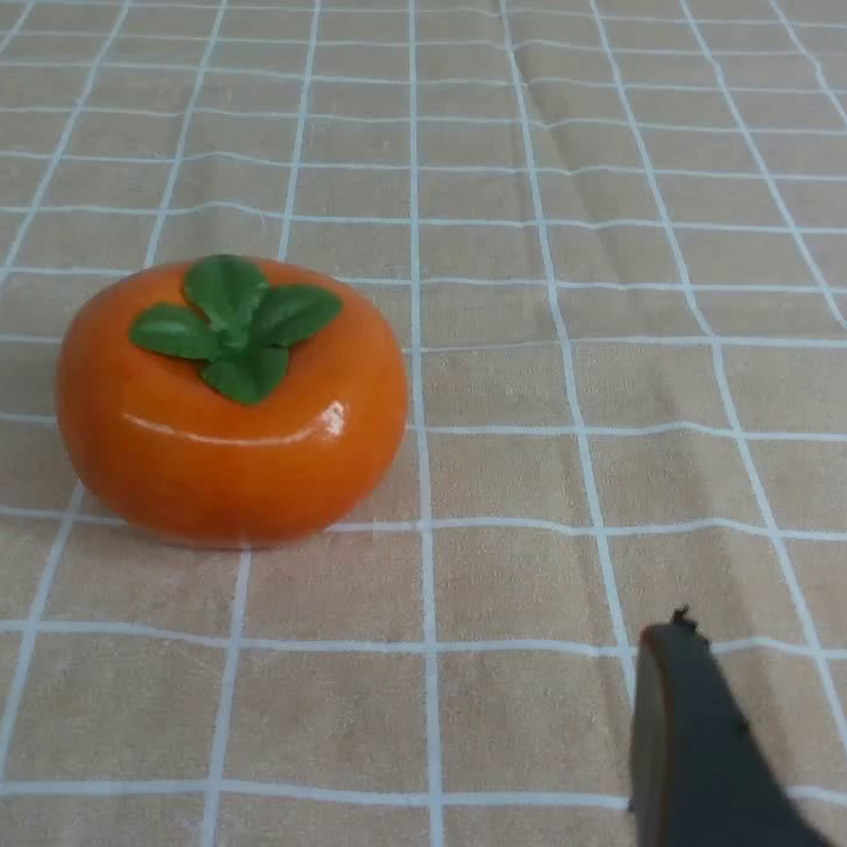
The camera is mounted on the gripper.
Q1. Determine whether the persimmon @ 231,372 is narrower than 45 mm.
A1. nope

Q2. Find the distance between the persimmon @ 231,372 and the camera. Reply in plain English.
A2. The camera is separated from the persimmon @ 231,372 by 249 mm.

